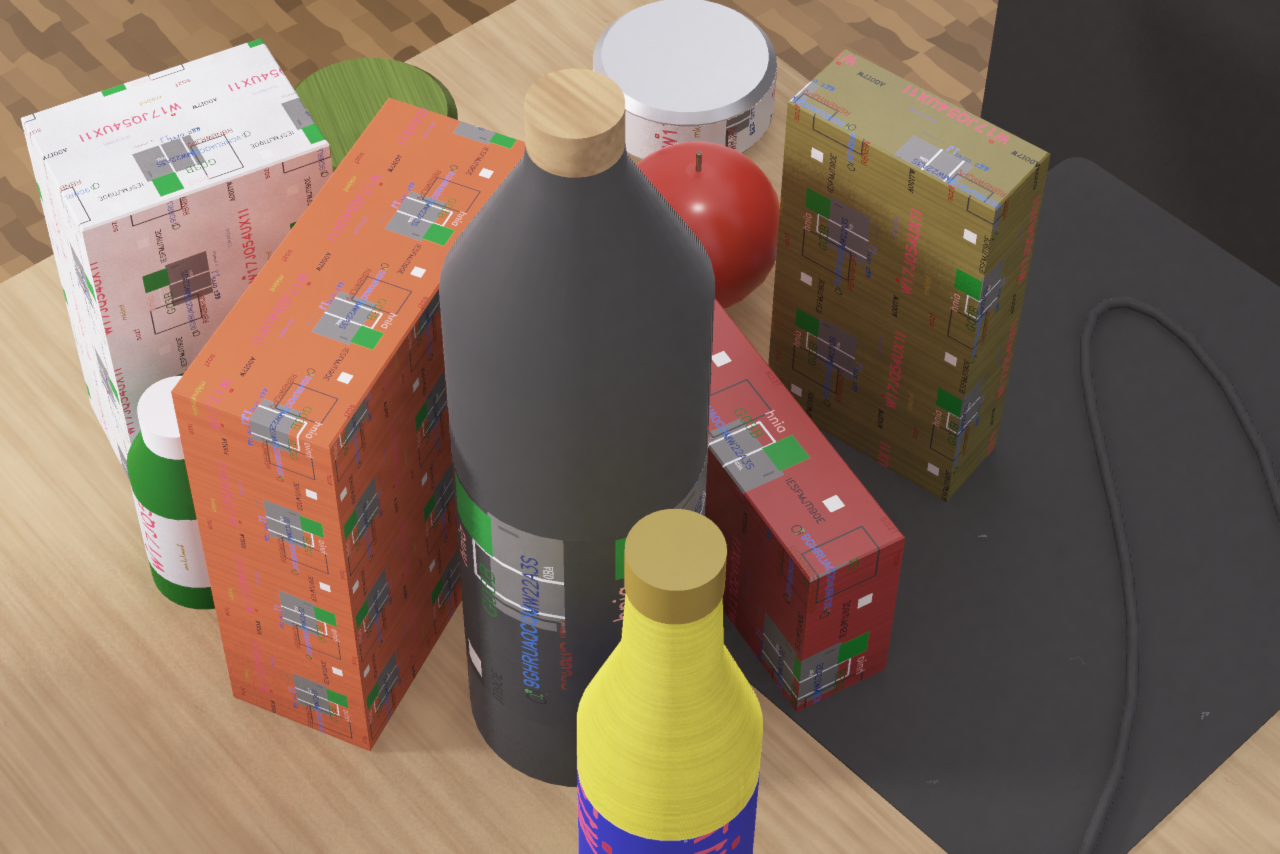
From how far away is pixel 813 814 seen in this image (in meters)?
0.955

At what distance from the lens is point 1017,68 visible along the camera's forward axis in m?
1.606

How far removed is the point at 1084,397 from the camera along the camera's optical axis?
1081mm

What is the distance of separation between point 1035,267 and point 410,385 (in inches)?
14.35

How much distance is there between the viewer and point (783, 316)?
103.8cm

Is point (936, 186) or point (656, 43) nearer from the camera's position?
point (936, 186)

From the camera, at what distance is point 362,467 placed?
0.862 metres

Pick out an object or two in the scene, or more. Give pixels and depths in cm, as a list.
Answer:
- bottle (670,708): 77.9 cm
- can (689,75): 116.1 cm

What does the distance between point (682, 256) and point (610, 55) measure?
0.397 metres

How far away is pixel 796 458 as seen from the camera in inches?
37.46

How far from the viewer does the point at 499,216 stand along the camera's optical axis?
2.550 feet

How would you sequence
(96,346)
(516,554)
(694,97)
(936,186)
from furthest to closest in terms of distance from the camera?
(694,97)
(96,346)
(936,186)
(516,554)

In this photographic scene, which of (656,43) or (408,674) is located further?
(656,43)

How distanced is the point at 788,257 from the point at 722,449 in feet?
0.324

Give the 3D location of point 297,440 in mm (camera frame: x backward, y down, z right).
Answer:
(-833, 4, -112)

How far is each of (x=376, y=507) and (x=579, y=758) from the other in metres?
0.127

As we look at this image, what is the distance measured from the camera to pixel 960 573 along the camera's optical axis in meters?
1.026

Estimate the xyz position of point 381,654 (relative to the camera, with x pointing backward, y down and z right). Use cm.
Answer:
(-94.5, 8.4, -9.6)
